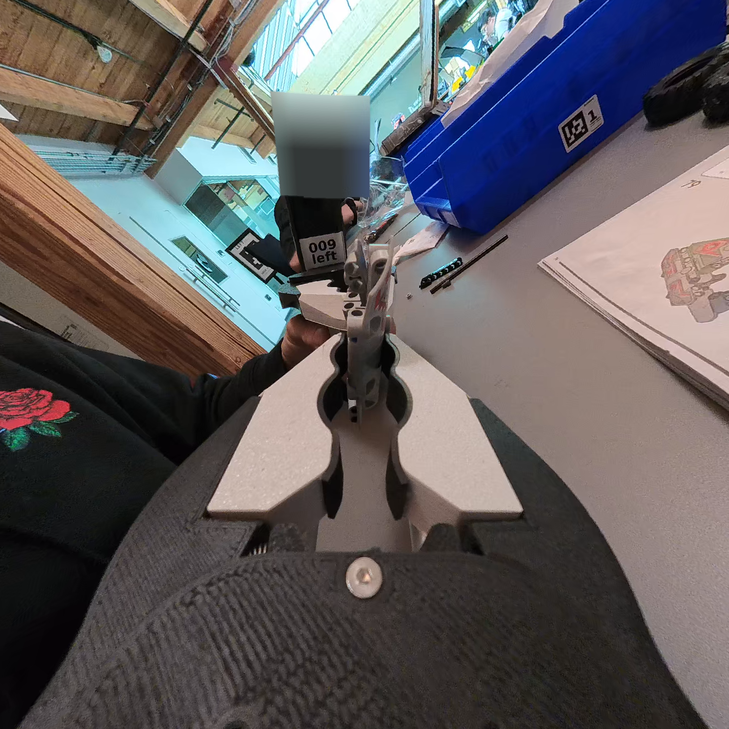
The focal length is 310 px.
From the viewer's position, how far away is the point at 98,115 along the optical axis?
10.775ft

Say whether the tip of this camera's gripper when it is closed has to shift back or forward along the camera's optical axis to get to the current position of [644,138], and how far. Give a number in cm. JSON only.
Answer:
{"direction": "forward", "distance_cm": 12.1}

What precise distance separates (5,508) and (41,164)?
906mm

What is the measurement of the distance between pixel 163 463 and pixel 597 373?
349mm

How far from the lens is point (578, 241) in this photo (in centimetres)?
23.4

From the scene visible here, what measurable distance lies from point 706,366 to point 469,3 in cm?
662.7

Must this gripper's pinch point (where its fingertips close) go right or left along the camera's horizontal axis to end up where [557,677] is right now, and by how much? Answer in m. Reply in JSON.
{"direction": "right", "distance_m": 0.025}

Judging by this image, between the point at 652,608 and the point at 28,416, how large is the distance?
0.38 meters

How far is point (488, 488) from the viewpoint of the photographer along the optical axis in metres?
0.07

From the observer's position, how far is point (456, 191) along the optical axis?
33.1cm

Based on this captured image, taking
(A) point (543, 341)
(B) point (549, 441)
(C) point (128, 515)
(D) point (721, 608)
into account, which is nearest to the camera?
(D) point (721, 608)

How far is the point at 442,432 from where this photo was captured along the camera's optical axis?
0.08m

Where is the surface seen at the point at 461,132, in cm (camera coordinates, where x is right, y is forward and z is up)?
(15.0, 47.4, 36.0)

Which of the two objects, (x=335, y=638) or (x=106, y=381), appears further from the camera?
(x=106, y=381)

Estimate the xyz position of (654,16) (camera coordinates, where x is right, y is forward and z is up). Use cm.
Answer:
(25.8, 27.3, 31.1)

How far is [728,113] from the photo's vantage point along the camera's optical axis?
0.21 metres

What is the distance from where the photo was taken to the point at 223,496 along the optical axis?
0.07 m

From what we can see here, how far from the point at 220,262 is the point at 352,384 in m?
5.23

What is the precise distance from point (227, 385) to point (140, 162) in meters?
5.37

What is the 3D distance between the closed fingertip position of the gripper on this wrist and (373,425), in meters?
0.12

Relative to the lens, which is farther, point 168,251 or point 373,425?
point 168,251

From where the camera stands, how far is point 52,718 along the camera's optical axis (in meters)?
0.04

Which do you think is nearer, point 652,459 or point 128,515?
point 652,459

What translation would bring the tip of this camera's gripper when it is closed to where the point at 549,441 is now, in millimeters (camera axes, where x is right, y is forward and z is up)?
(90, -4, -52)

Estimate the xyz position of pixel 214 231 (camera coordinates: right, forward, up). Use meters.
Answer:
(-2.426, 4.954, 2.150)

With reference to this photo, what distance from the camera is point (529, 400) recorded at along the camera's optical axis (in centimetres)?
17.1

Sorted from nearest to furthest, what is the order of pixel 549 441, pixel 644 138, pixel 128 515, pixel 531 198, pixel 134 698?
1. pixel 134 698
2. pixel 549 441
3. pixel 128 515
4. pixel 644 138
5. pixel 531 198
